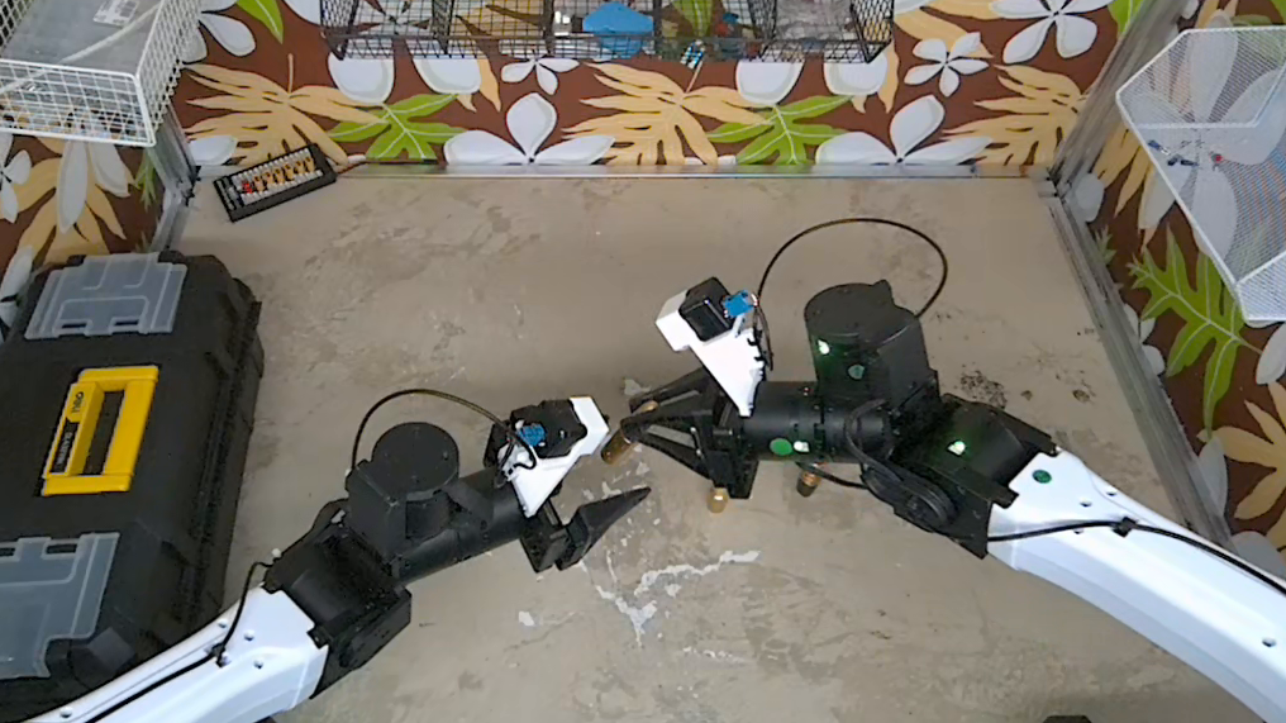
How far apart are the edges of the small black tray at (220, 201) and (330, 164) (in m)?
0.146
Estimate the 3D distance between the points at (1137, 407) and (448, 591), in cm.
78.1
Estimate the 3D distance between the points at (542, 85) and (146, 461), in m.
0.634
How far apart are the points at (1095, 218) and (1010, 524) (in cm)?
85.3
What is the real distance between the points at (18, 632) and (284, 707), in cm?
27.4
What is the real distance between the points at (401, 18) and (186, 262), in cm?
38.9
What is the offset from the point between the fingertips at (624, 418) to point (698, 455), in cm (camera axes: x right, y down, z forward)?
5.1, 2.0, -4.3
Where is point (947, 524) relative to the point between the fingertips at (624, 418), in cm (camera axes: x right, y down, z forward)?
18.7, 3.8, -15.6
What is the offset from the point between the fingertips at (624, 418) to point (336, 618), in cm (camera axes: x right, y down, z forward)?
-18.8, 10.3, -13.4
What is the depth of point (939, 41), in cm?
111.0
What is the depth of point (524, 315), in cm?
108.8
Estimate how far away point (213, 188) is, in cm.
120.1
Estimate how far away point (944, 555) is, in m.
0.913
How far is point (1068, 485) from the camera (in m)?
0.533
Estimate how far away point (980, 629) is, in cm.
86.4
